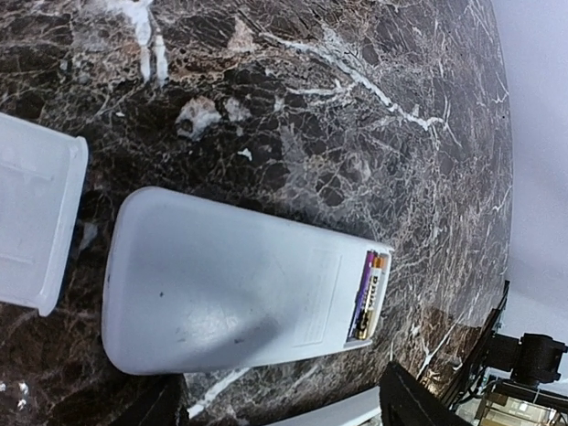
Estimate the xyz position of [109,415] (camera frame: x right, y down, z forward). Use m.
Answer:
(-0.061, 0.071, 0.082)

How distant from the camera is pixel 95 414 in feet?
0.257

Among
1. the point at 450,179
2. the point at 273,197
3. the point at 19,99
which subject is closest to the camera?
the point at 19,99

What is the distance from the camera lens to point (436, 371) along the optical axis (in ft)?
0.956

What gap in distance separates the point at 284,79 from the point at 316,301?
8.9cm

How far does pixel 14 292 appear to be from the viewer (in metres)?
0.061

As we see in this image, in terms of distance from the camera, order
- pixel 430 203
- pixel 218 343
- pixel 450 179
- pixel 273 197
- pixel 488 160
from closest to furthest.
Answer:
pixel 218 343
pixel 273 197
pixel 430 203
pixel 450 179
pixel 488 160

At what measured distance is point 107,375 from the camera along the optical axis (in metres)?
0.082

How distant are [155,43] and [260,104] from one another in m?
0.045

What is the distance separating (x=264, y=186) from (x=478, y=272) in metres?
0.358

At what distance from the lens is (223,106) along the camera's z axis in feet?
0.338

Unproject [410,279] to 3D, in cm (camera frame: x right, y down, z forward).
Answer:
(8.9, 4.7, 20.7)

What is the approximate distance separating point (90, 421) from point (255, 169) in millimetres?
111

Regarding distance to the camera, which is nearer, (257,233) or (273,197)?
(257,233)

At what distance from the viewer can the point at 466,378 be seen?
1.283ft

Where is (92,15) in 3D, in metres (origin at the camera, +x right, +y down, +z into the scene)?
(-0.057, -0.060, 0.069)

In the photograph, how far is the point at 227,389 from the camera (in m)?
0.114

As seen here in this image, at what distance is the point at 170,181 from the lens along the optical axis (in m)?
0.094

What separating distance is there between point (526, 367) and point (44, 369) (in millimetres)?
578

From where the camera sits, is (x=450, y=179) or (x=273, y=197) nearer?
(x=273, y=197)

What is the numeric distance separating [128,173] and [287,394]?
0.124 m

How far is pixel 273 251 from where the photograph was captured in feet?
0.327

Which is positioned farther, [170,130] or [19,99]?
[170,130]
